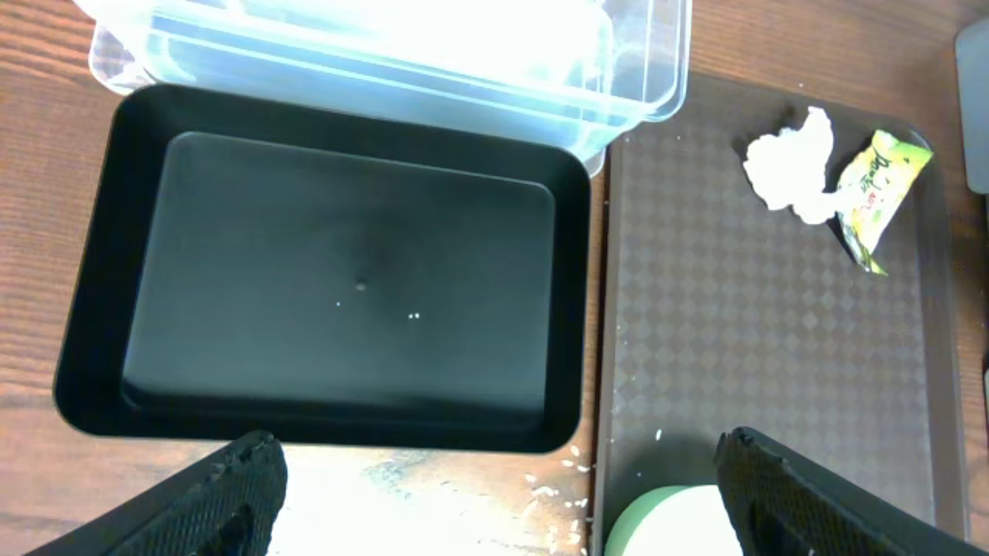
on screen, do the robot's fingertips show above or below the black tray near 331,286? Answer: Below.
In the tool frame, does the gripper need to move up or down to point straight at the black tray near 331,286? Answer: Down.
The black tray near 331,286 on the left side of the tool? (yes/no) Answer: Yes.
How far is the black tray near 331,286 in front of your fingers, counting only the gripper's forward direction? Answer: Around 20.4 centimetres.
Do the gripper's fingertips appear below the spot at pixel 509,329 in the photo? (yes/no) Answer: Yes.
